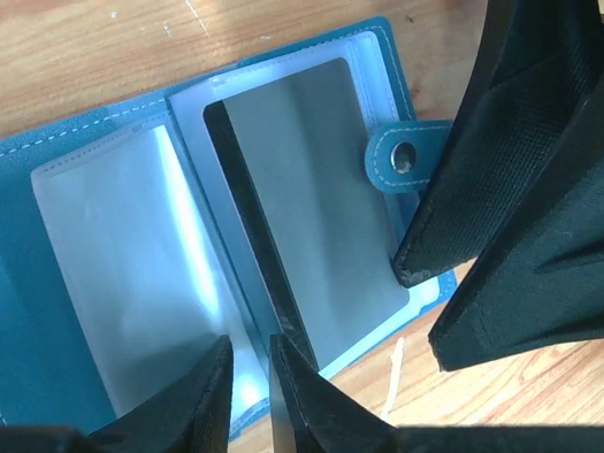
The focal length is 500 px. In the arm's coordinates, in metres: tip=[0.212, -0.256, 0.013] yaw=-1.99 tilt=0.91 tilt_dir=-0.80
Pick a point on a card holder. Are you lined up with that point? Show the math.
Card holder: at (175, 221)
Where the gripper would land if lowered straight down: (243, 341)
Gap right in the picture ≈ -0.023 m
Gap up in the picture ≈ 0.036 m
Picture right, in the arm's axes = (cos(yaw), sin(yaw)) = (cos(-1.99), sin(-1.99)) = (-0.407, -0.913)
Picture up, in the arm's axes = (-sin(yaw), cos(yaw)) = (0.913, -0.407)
Move = gap right × picture right + gap up × picture up = -0.023 × (-0.407, -0.913) + 0.036 × (0.913, -0.407) = (0.042, 0.006) m
Target = tip + move = (0.212, -0.256) + (0.042, 0.006) = (0.254, -0.250) m
Length of the move = √(0.042² + 0.006²) = 0.042 m
Lined up (within 0.02 m)? 0.042 ≥ 0.02, so no
